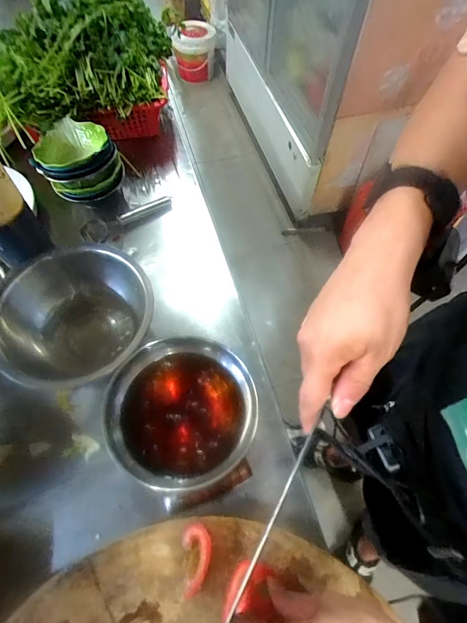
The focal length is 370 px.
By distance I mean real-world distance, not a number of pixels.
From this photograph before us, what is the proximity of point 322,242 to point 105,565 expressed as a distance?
1527mm

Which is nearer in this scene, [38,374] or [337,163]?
[38,374]

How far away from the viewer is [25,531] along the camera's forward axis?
1.444 ft

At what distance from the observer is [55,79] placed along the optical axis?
60.0cm

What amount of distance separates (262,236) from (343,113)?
637mm

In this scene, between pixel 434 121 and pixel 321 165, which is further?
pixel 321 165

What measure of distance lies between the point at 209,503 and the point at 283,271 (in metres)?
1.238

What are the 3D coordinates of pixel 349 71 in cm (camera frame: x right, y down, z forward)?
(36.7, -75.9, 115.2)

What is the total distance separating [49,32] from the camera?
0.671m

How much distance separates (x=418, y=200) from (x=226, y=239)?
4.670ft

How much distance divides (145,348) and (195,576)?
244 mm

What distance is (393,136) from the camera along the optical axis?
4.505 feet

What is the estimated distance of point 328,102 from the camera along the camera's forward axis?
4.011 feet

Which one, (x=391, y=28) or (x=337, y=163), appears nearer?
(x=391, y=28)

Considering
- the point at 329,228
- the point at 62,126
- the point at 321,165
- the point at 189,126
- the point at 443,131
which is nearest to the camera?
the point at 443,131

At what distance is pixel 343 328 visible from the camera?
0.813 ft

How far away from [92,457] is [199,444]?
15.1cm

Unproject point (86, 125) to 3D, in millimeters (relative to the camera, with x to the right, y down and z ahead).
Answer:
(-248, -312, 614)

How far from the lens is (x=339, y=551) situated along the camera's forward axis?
41.49 inches

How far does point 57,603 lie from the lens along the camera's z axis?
33.9 cm

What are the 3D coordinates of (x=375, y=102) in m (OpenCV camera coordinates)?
(0.491, -0.721, 1.260)

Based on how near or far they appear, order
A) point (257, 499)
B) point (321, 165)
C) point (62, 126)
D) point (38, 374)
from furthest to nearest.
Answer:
point (321, 165)
point (62, 126)
point (38, 374)
point (257, 499)

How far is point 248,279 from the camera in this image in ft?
5.025
